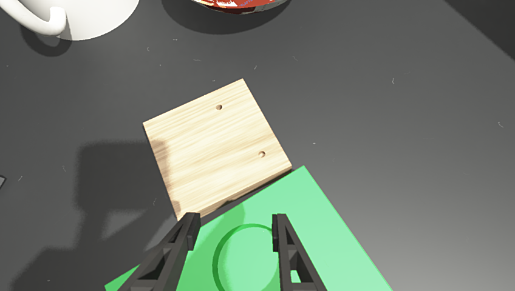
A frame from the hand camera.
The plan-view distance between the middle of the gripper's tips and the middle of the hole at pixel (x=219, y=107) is 8.3 centimeters.
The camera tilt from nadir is 24 deg.
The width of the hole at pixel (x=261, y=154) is 0.4 centimeters.
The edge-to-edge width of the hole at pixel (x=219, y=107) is 0.4 centimeters.
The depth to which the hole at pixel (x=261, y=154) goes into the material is 0.4 centimeters.
